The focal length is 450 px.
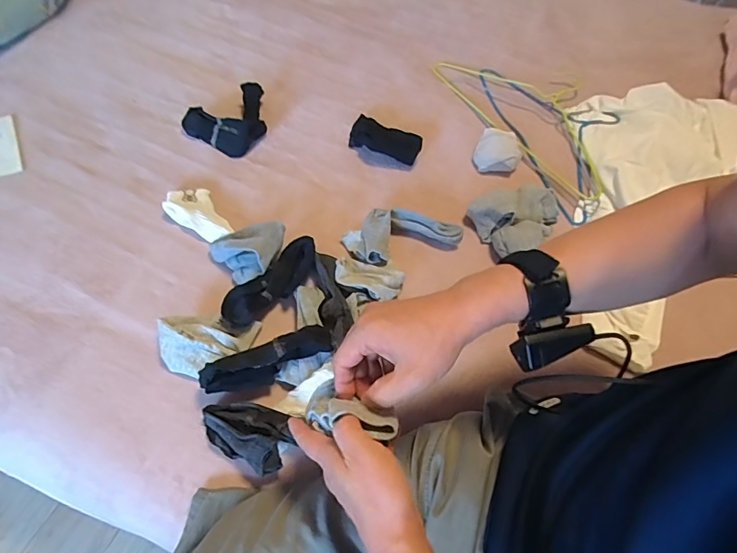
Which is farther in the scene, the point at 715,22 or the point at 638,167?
the point at 715,22

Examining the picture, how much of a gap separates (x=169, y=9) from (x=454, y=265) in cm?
90.1

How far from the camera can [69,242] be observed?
669 millimetres

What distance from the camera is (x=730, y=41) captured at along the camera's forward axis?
39.81 inches

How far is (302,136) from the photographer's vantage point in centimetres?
82.9

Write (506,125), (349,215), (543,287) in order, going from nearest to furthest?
1. (543,287)
2. (349,215)
3. (506,125)

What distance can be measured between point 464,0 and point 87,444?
1.247m

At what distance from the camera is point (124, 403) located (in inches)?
22.16

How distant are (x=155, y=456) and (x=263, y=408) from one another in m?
0.139

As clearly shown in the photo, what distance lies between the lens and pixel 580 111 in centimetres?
87.8

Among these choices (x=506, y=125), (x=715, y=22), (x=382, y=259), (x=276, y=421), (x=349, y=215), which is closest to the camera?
(x=276, y=421)

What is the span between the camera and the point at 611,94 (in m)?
0.911

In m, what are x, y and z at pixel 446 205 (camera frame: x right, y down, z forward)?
(0.131, -0.119, 0.752)

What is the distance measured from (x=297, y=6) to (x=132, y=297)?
82.7 centimetres

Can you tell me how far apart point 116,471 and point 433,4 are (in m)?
1.197

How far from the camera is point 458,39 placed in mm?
1047

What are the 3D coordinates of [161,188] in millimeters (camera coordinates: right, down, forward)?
(-339, -143, 736)

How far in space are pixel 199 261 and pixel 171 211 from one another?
0.094 metres

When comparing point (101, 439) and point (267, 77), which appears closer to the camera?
point (101, 439)

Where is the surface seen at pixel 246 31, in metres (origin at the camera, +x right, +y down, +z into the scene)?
(-0.270, -0.543, 0.996)

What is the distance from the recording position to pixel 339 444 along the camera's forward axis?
0.369m

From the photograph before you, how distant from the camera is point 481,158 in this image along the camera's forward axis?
2.594ft

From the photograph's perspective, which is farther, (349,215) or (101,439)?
(349,215)
